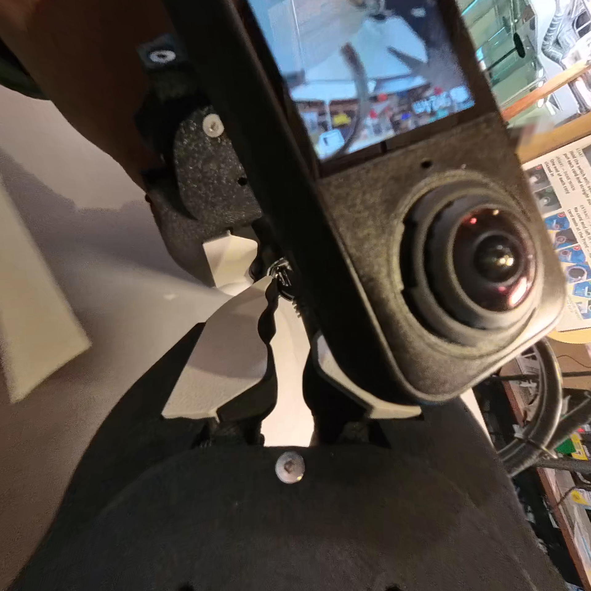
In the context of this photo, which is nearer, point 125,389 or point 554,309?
point 554,309

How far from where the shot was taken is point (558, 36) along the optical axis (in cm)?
448.3

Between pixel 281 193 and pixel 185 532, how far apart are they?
59 mm

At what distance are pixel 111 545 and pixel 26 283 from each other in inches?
5.80

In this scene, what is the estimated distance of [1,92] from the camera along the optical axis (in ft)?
0.473

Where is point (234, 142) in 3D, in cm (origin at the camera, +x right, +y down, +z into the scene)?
(-1.2, -2.9, 4.7)

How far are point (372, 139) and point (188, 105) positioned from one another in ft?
0.172

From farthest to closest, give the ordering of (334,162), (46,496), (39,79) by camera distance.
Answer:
(46,496) > (39,79) > (334,162)

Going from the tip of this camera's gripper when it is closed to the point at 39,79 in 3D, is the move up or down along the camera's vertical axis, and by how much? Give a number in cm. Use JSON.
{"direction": "up", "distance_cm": 6.2}

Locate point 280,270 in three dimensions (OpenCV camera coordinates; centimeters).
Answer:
(-0.8, -1.4, 14.0)

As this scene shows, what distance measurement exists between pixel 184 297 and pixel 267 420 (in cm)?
11.5

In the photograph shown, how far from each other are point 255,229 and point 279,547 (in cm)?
12.0

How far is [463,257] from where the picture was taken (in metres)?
0.038

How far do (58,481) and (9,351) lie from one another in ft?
0.213

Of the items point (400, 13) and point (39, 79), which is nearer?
point (400, 13)

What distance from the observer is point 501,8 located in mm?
4563

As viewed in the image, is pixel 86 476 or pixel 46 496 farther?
pixel 46 496

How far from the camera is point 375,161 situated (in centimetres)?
3.7

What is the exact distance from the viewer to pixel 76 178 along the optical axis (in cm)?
15.7

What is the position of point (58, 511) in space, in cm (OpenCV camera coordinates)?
(-4.5, 4.1, 4.7)

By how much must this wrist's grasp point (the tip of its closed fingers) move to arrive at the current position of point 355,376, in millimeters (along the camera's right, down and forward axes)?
(12, 23, -99)

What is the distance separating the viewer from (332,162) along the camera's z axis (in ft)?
0.118

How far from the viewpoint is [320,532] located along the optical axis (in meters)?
0.042

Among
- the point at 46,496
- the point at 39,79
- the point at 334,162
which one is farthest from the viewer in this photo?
the point at 46,496

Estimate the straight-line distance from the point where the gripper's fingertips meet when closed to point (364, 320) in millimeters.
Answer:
108

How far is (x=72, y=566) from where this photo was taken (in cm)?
3.8

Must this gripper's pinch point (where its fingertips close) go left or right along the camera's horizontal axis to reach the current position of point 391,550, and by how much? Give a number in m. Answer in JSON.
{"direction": "right", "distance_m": 0.017}
